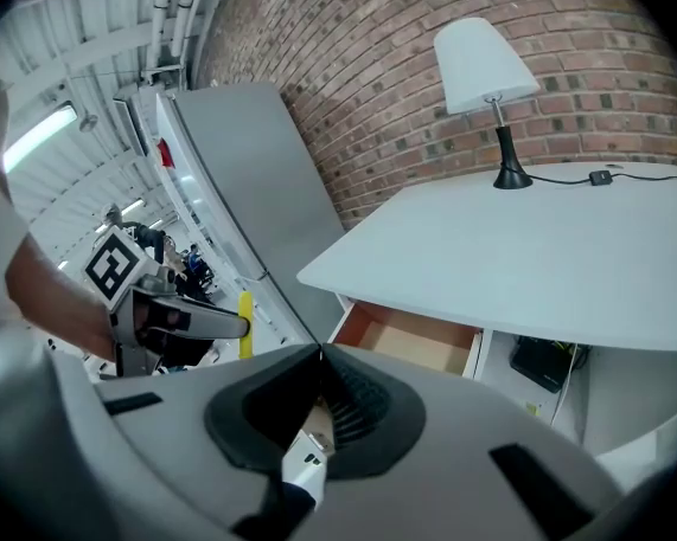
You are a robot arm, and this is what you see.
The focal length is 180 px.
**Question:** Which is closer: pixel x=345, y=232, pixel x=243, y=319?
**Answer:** I'd say pixel x=243, y=319.

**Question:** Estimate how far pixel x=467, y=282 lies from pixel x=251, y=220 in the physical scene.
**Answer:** ~69.5 centimeters

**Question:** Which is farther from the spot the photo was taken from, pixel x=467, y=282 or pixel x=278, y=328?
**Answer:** Pixel x=278, y=328 sits farther back.

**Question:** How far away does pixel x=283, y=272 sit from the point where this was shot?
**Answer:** Around 75.6 centimeters.

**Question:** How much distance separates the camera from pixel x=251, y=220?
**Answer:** I'd say 63.8 centimeters.

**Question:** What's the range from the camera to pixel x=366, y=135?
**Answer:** It's roughly 64.0 centimeters from the lens.

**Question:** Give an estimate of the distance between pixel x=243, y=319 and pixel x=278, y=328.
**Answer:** About 123.0 centimeters.

